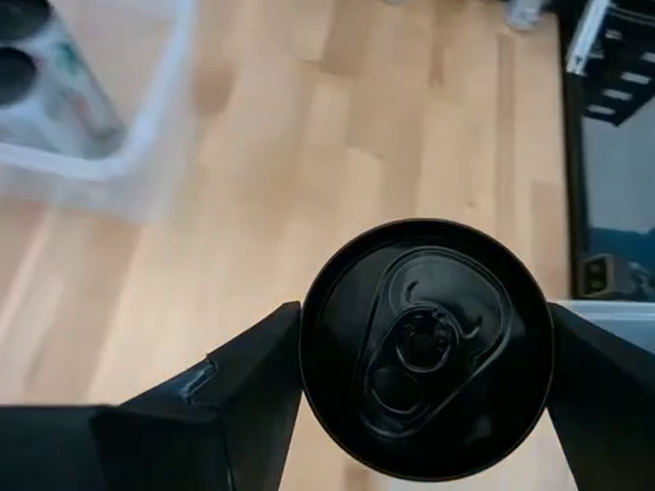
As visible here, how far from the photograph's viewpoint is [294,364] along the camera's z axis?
94mm

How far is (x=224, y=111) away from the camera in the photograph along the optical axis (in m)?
0.526

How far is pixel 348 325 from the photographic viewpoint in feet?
0.328

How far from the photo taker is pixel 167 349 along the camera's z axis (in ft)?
1.403

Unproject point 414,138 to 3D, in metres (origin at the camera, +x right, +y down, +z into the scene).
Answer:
(0.108, -0.133, 0.543)

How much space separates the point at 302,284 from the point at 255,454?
38.7cm

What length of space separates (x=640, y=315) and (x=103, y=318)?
0.476 metres

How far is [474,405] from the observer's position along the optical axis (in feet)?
0.301

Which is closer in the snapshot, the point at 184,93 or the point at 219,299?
the point at 219,299

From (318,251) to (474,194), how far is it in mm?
204

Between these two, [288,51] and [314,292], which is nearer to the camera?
[314,292]

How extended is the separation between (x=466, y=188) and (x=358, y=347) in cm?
46.6

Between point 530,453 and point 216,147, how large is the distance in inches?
18.31

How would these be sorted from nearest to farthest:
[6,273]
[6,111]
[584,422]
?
[584,422] → [6,111] → [6,273]

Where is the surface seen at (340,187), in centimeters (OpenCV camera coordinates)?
(1.6, -6.6, 50.8)

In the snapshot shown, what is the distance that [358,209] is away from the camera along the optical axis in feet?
1.641

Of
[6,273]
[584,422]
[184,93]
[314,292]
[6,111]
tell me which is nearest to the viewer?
[584,422]

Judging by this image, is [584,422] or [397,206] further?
[397,206]

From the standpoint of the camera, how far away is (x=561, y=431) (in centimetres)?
8.3

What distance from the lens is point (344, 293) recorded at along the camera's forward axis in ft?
0.334

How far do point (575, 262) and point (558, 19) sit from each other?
1.318ft

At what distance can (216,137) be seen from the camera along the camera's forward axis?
513 millimetres

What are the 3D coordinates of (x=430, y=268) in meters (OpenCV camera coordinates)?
(0.024, 0.005, 0.100)
